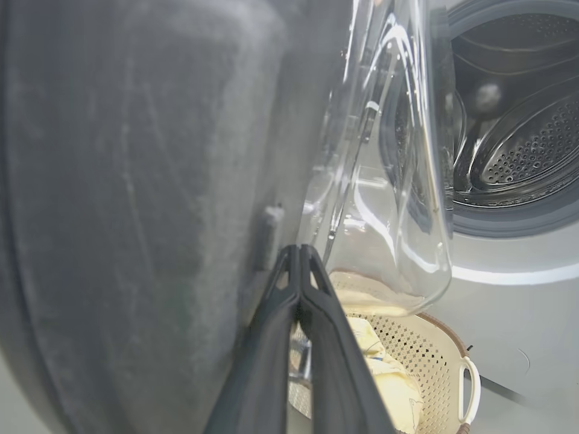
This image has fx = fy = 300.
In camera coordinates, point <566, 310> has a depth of 41.9 centimetres.
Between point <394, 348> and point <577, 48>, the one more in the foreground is point <577, 48>.
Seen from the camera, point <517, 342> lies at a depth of 48.2 centimetres.
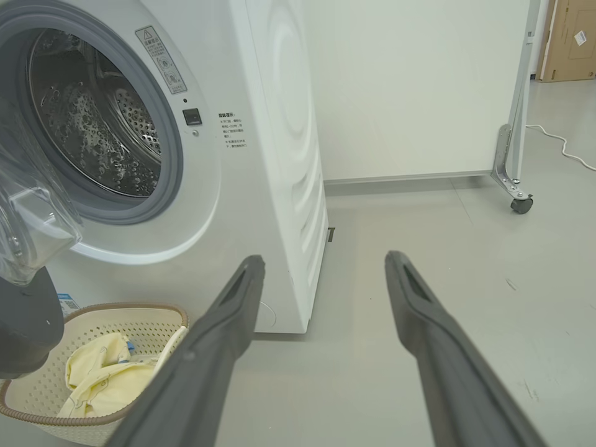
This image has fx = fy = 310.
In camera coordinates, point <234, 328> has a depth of 8.6 centimetres.
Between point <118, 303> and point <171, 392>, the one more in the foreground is point <171, 392>.
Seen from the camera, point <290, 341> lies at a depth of 65.7 centimetres.
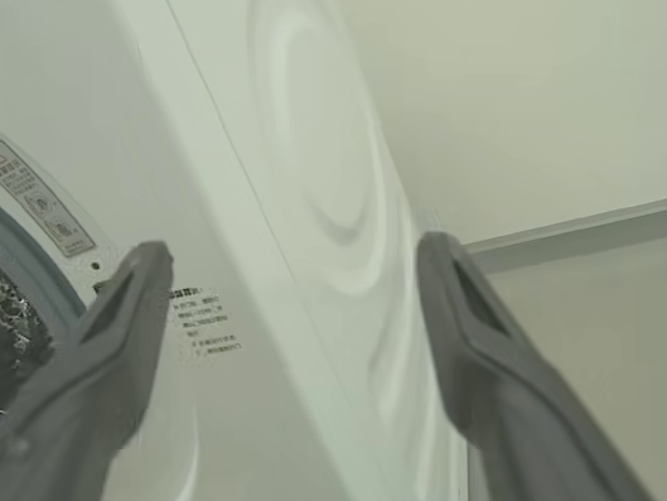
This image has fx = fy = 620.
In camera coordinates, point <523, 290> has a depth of 103.3 centimetres.
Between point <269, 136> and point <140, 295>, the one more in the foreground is point <140, 295>.
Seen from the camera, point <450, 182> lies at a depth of 98.8 centimetres.
